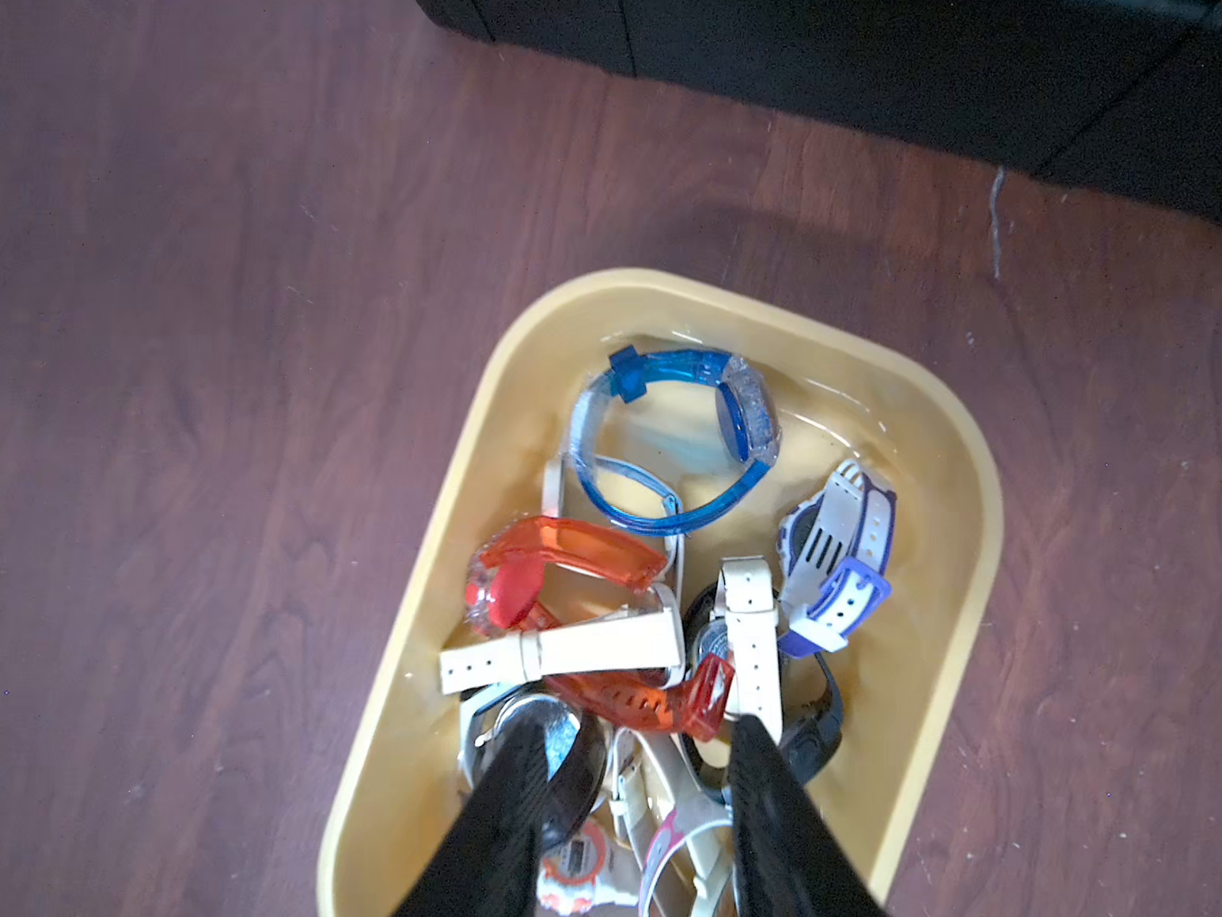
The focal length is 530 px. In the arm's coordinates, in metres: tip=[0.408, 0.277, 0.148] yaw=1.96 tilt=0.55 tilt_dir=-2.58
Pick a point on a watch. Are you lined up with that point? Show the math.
Watch: at (712, 367)
Going straight down, the gripper lands at: (677, 631)
Offset right in the image ≈ 0.013 m
Offset up in the image ≈ 0.090 m
Image right, in the arm's axes = (cos(yaw), sin(yaw)) = (cos(1.96), sin(1.96)) = (-0.379, 0.925)
Image up, in the arm's axes = (-sin(yaw), cos(yaw)) = (-0.925, -0.379)
Move = offset right × image right + offset up × image up = 0.013 × (-0.379, 0.925) + 0.090 × (-0.925, -0.379) = (-0.088, -0.022) m
Target = tip + move = (0.408, 0.277) + (-0.088, -0.022) = (0.320, 0.255) m
Length of the move = √((-0.088)² + (-0.022)²) = 0.091 m
Lined up (within 0.02 m)? 0.091 ≥ 0.02, so no
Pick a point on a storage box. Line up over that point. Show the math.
Storage box: at (860, 404)
Going straight down, the gripper lands at: (677, 631)
Offset right in the image ≈ 0.067 m
Offset up in the image ≈ 0.075 m
Image right, in the arm's axes = (cos(yaw), sin(yaw)) = (cos(1.96), sin(1.96)) = (-0.379, 0.925)
Image up, in the arm's axes = (-sin(yaw), cos(yaw)) = (-0.925, -0.379)
Move = offset right × image right + offset up × image up = 0.067 × (-0.379, 0.925) + 0.075 × (-0.925, -0.379) = (-0.095, 0.034) m
Target = tip + move = (0.408, 0.277) + (-0.095, 0.034) = (0.313, 0.311) m
Length of the move = √((-0.095)² + 0.034²) = 0.101 m
Lined up before the move (within 0.02 m)? 0.101 ≥ 0.02, so no
